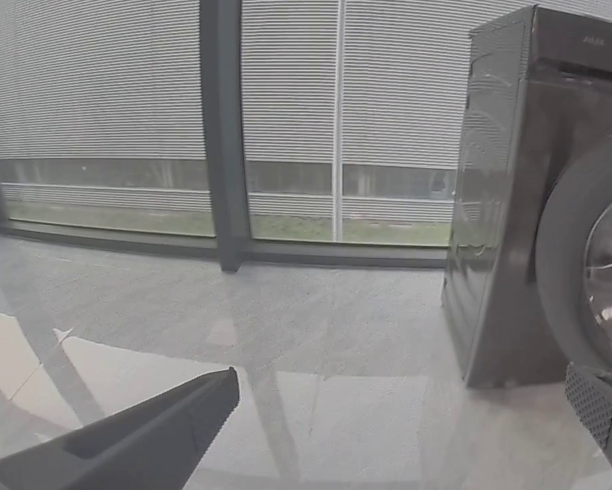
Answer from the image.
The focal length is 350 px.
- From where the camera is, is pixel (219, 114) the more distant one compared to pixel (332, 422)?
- yep
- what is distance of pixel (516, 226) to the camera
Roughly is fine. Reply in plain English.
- That's 54 cm.
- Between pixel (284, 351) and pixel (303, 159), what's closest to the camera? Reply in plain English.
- Pretty sure it's pixel (284, 351).
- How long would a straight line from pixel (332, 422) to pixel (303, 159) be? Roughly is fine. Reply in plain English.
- About 85 cm, straight-line.
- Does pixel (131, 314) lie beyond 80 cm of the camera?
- yep
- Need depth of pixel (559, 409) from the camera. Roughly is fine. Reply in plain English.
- Roughly 65 cm from the viewpoint.
